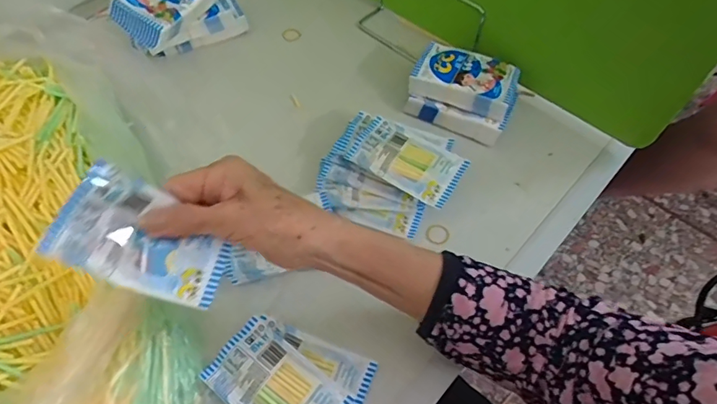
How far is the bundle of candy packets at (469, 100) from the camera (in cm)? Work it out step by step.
Edges: (412, 69), (513, 109)
Physical span ≈ 11.9 cm
Span in the image = √((513 - 412)² + (109 - 69)²) = 109 px
Focal length ≈ 490 px
Depth = focal length · physical span / span in the image = 490 · 11.9 / 109 = 53.5 cm
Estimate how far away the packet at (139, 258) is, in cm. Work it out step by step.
Edges: (60, 208), (218, 287)
Physical span ≈ 11.2 cm
Span in the image = √((218 - 60)² + (287 - 208)²) = 177 px
Depth = focal length · physical span / span in the image = 490 · 11.2 / 177 = 31.0 cm
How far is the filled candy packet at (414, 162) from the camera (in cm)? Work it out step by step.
Edges: (355, 136), (453, 192)
Physical span ≈ 10.9 cm
Span in the image = √((453 - 355)² + (192 - 136)²) = 113 px
Depth = focal length · physical span / span in the image = 490 · 10.9 / 113 = 47.3 cm
